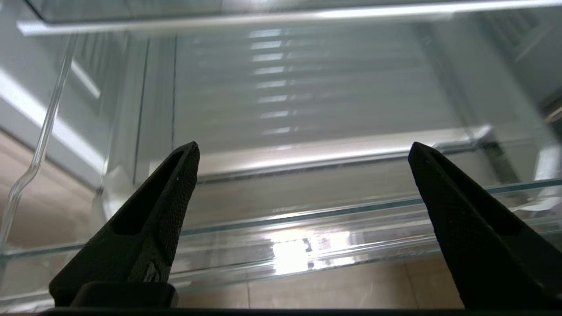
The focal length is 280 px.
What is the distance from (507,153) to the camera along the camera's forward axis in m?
0.343

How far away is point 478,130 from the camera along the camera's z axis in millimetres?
358

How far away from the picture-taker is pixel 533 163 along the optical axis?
0.324 metres

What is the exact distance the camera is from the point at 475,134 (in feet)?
1.192
